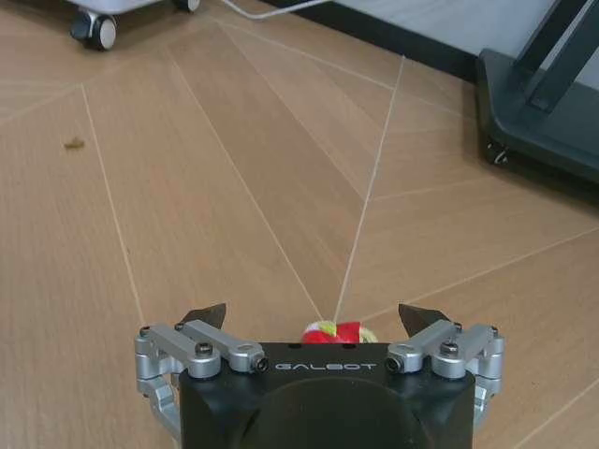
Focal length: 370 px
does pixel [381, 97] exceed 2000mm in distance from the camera No
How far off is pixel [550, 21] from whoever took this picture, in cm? Approximately 69.6cm
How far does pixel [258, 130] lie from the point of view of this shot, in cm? Approximately 51.8cm
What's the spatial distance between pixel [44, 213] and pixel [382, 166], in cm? Approximately 41.9cm
